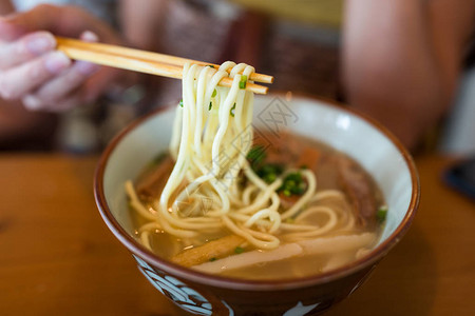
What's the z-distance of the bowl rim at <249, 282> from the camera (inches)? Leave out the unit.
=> 11.0
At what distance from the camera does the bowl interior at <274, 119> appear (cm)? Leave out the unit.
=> 41.8
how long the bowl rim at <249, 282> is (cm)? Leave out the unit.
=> 14.7
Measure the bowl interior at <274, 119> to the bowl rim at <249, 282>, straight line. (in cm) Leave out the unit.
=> 16.3
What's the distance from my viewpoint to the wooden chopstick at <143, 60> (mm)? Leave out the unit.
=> 357
